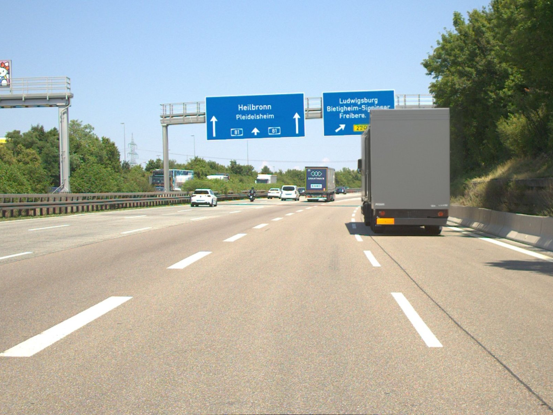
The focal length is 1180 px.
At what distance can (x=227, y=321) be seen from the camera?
13.9 metres

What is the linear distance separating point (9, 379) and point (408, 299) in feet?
27.1

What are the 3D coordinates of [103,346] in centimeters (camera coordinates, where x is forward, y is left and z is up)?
(1150, 168, -133)

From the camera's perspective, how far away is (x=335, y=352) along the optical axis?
11.3 metres

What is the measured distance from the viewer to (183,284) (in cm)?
1905

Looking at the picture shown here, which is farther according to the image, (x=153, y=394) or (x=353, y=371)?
(x=353, y=371)

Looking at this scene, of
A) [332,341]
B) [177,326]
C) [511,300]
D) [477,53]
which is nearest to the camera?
[332,341]

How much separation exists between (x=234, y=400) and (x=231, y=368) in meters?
1.56

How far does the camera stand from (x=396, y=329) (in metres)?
13.4

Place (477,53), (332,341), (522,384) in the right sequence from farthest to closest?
(477,53) > (332,341) > (522,384)

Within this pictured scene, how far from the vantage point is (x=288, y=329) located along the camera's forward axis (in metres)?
13.1

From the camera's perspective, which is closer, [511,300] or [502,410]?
[502,410]

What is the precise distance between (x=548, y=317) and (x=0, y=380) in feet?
24.6

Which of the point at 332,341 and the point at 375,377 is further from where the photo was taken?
the point at 332,341

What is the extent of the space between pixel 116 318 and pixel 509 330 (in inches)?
182

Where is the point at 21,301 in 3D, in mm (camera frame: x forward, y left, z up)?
(15835, 3393, -1246)

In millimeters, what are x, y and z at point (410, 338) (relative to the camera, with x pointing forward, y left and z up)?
(12416, -1408, -1362)

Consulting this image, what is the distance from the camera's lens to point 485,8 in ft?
212

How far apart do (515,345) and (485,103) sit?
53.6m

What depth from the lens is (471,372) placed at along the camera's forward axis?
10.1m

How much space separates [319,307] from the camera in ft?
51.0

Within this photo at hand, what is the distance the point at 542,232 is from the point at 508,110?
1099 inches

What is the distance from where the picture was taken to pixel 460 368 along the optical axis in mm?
10438
